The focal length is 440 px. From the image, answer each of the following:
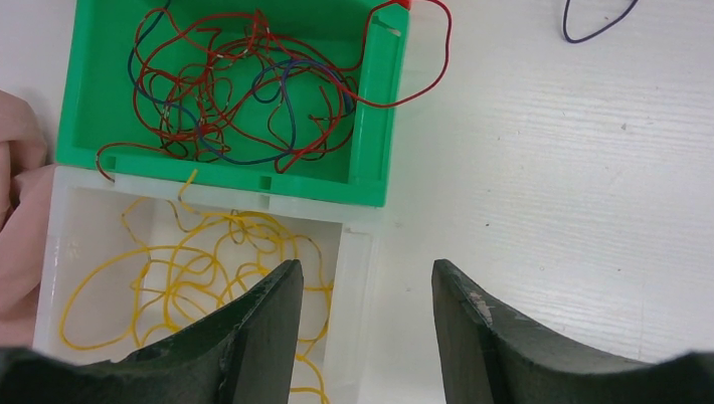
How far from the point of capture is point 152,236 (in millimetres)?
306

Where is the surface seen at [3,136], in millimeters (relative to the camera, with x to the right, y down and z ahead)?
(-233, -43, 293)

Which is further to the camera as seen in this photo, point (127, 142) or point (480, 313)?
point (127, 142)

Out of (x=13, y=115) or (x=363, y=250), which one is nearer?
(x=363, y=250)

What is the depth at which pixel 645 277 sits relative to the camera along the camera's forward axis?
0.260 metres

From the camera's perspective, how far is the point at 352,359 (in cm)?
25.8

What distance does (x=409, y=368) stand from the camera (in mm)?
283

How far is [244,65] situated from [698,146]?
11.68 inches

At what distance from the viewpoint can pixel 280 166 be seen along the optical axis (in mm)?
298

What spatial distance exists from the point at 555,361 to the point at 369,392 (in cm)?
24.6

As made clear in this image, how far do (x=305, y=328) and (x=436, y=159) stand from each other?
14.3 cm

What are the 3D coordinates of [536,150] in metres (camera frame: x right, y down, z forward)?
(0.115, -0.033, 0.275)

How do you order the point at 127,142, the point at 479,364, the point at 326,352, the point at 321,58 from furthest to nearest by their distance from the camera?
the point at 321,58, the point at 127,142, the point at 326,352, the point at 479,364

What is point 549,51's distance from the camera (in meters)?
0.275

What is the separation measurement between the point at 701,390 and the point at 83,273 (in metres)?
0.295

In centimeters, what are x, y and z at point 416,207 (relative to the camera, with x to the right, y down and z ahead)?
(4.0, 0.4, 28.6)

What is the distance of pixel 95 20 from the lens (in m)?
0.247

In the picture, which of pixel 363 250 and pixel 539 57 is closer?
pixel 363 250

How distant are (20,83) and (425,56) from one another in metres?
0.309

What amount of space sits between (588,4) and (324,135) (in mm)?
187

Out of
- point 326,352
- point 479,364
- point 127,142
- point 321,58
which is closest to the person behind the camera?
point 479,364

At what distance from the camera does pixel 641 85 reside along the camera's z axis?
26.5 cm

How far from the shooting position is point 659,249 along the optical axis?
0.260 metres
